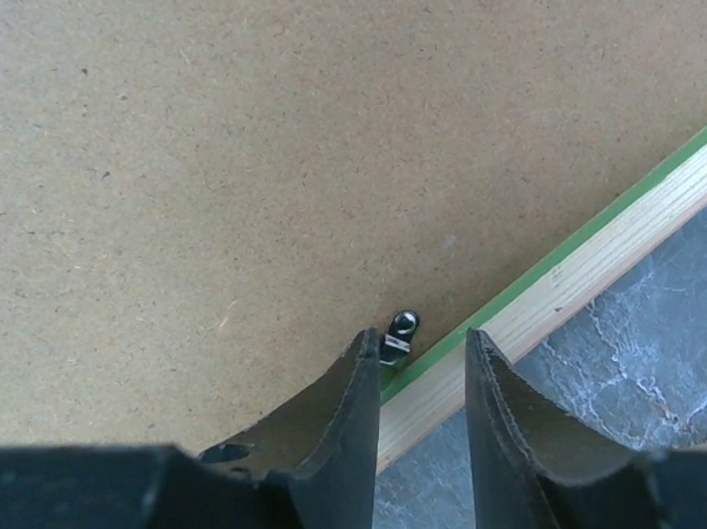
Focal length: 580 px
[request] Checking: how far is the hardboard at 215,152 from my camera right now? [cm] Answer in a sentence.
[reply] The camera depth at the hardboard at 215,152 is 14 cm.
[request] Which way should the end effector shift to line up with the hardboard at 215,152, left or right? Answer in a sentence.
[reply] To reach the hardboard at 215,152, the hand has to go left.
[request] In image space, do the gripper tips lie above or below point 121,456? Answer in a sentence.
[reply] The gripper tips appear above point 121,456 in the picture.
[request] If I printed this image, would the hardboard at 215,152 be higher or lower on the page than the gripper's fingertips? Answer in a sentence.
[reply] The hardboard at 215,152 is higher in the image.
